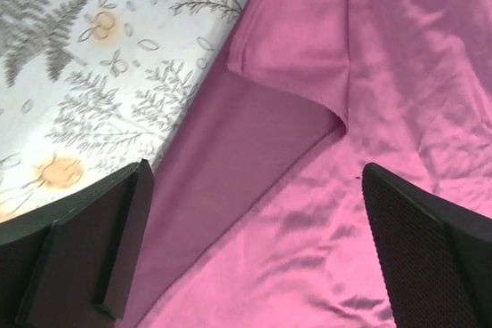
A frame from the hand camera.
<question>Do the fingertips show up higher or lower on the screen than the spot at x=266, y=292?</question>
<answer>higher</answer>
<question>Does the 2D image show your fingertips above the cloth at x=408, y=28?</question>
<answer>no</answer>
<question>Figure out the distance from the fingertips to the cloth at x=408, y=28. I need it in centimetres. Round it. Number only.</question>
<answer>19</answer>
